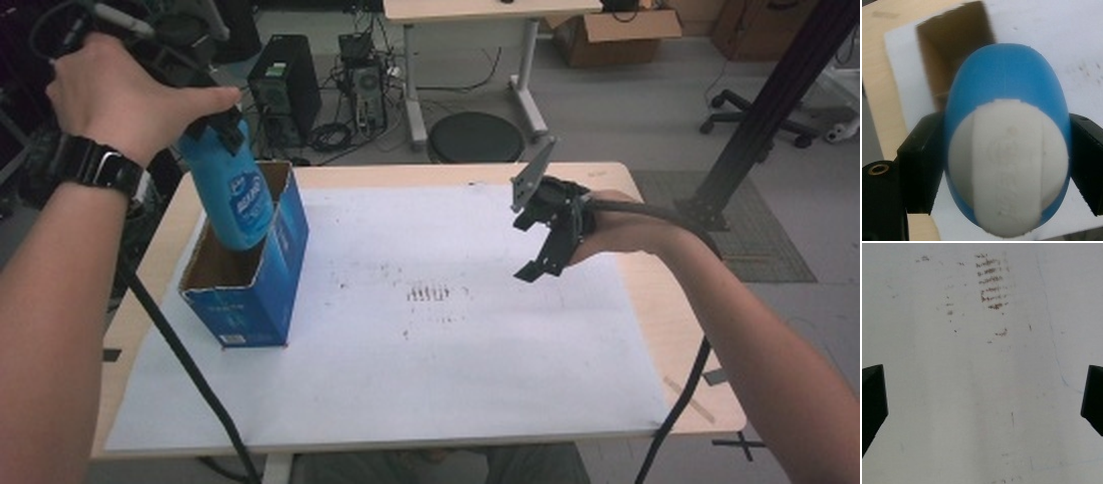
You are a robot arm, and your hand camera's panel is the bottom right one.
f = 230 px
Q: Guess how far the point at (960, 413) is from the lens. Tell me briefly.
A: Its depth is about 256 millimetres.
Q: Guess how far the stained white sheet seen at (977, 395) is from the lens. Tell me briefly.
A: Its depth is about 261 millimetres.
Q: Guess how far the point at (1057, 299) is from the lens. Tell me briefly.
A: Its depth is about 287 millimetres.
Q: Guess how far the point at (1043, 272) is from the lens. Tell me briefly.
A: Its depth is about 290 millimetres.
